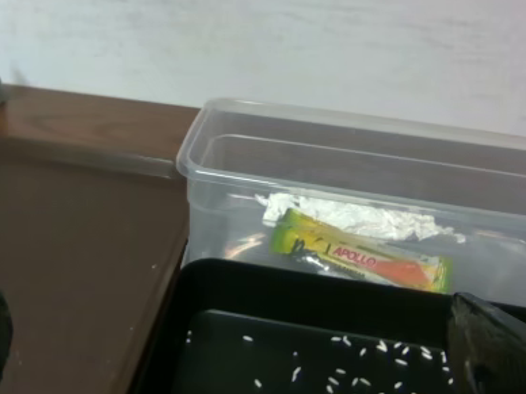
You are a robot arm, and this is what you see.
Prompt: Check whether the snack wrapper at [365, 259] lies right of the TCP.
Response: Yes

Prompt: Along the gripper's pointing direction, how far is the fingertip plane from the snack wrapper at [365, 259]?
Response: About 18.3 centimetres

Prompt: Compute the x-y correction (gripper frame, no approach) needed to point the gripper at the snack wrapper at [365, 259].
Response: 10.0 centimetres to the right, 11.5 centimetres down

